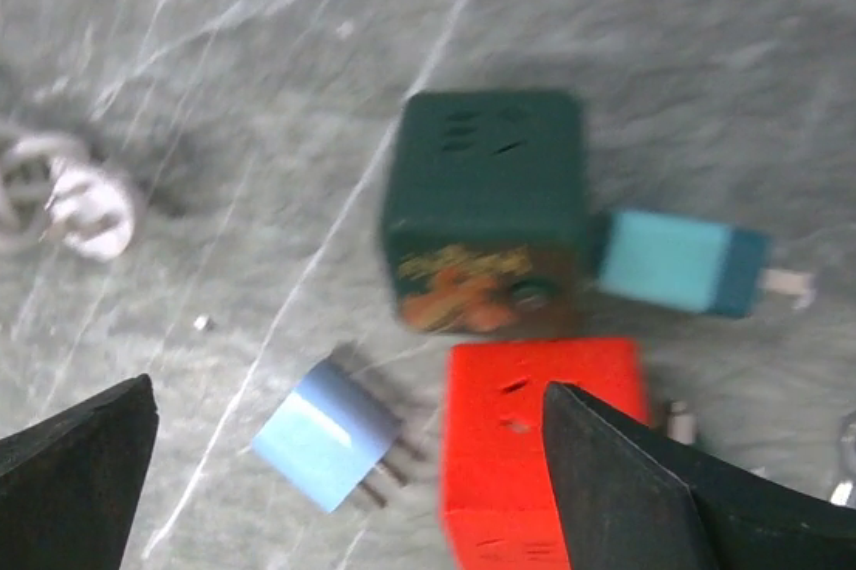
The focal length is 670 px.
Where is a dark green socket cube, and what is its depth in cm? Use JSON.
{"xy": [485, 212], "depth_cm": 17.8}
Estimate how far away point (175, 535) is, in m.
0.310
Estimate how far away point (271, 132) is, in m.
0.262
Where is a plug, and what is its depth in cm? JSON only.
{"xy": [680, 262], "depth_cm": 19.9}
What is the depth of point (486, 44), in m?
0.238
